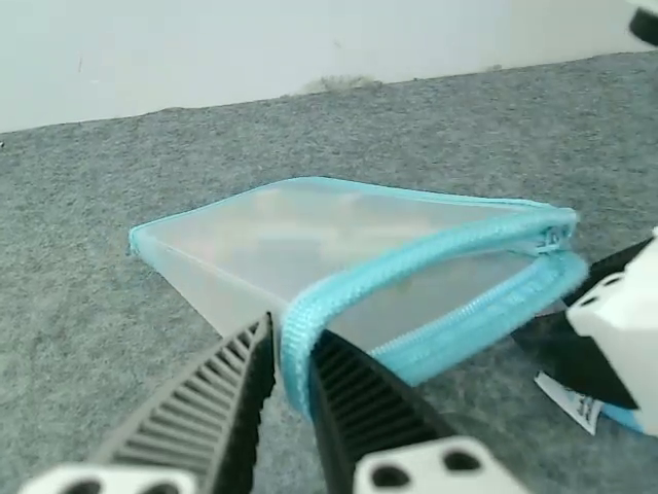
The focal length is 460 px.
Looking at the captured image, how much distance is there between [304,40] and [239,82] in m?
0.071

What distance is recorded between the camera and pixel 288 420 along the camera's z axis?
210mm

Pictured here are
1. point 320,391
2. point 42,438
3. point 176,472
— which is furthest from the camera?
point 42,438

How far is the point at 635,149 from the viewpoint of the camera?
32.8 cm

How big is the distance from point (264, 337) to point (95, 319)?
0.189 metres

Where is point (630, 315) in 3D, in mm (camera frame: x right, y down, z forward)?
(73, 16, 112)

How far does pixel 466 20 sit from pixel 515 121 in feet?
0.364

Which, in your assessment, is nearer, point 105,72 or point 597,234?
point 597,234

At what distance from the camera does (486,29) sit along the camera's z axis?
0.415 meters

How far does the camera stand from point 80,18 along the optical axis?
0.378 meters

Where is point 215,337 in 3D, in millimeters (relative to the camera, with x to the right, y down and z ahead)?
(-60, 47, 247)

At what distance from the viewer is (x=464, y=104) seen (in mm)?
395

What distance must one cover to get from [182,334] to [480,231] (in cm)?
17.8

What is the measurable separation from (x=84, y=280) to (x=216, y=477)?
250 mm

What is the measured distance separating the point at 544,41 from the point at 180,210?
14.01 inches

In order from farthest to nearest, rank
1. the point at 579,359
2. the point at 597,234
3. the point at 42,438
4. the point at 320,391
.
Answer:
1. the point at 597,234
2. the point at 42,438
3. the point at 579,359
4. the point at 320,391

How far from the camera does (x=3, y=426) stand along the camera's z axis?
0.220m

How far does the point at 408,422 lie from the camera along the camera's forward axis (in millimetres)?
85

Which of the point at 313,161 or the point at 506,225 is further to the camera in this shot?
the point at 313,161

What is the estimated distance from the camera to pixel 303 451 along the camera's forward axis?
200mm

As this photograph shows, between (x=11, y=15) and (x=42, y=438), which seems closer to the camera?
(x=42, y=438)

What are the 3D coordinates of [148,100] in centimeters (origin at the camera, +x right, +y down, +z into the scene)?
(-16.5, -13.6, 42.9)

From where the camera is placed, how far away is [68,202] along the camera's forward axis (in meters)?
0.347
